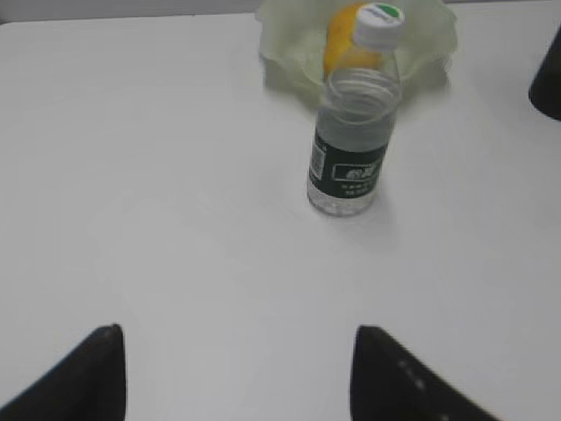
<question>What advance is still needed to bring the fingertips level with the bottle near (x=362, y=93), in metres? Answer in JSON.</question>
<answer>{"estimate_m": 0.272}</answer>
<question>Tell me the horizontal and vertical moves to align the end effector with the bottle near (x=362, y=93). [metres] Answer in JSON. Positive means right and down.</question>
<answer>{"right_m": 0.089, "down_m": -0.027}</answer>
